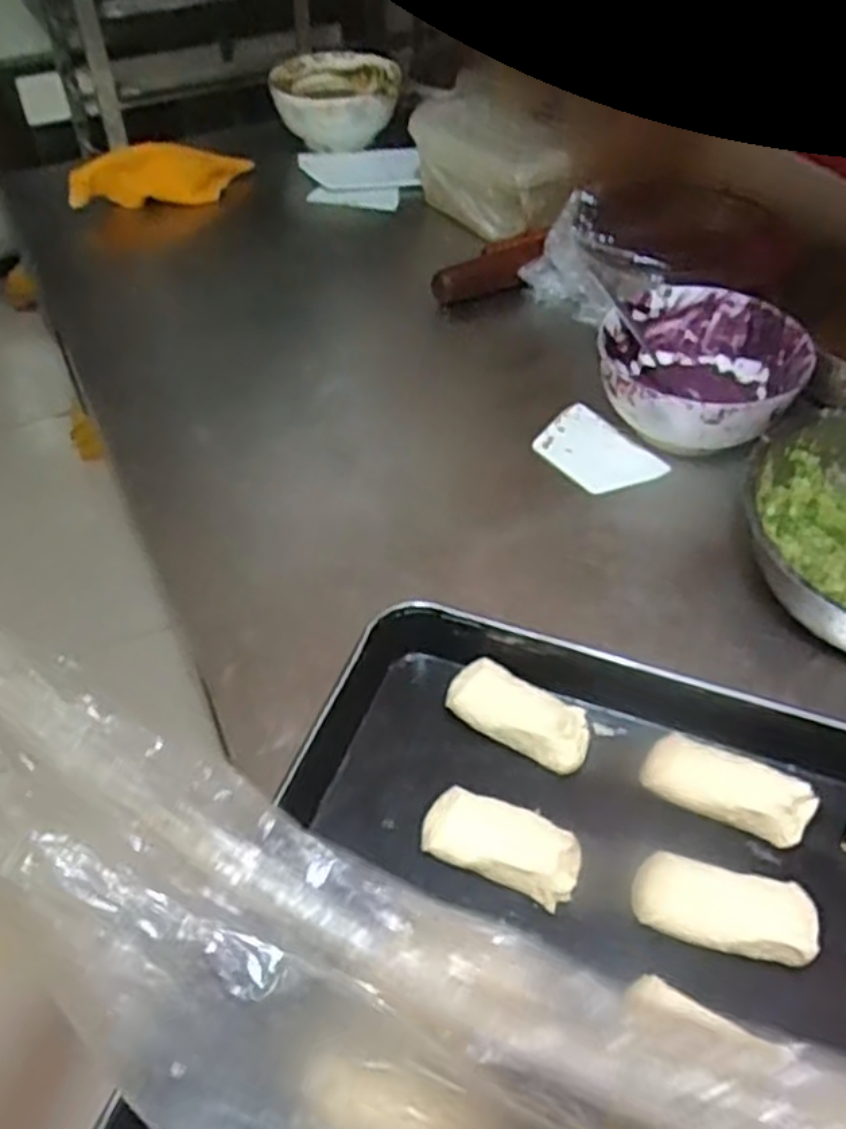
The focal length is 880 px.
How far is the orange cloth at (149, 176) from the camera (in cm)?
113.8
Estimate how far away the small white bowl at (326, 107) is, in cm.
125.0
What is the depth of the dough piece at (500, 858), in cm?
52.1
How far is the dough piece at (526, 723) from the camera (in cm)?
58.0
